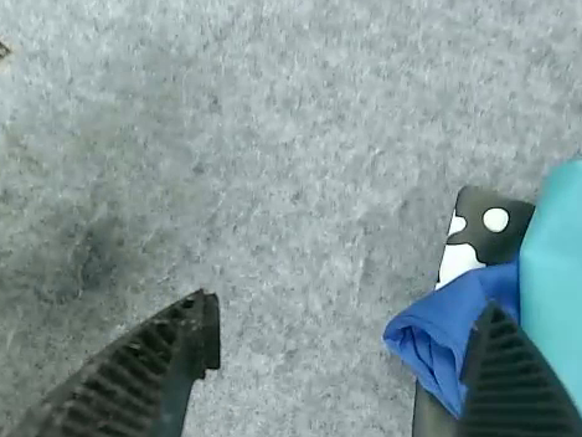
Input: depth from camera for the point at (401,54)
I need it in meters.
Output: 0.272 meters
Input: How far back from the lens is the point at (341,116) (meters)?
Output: 0.267 meters
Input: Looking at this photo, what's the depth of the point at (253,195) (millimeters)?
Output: 259 millimeters
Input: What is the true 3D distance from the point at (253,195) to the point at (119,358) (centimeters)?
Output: 15.9 centimeters
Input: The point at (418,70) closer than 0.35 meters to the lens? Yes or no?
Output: Yes
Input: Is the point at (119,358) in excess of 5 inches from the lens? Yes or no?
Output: No
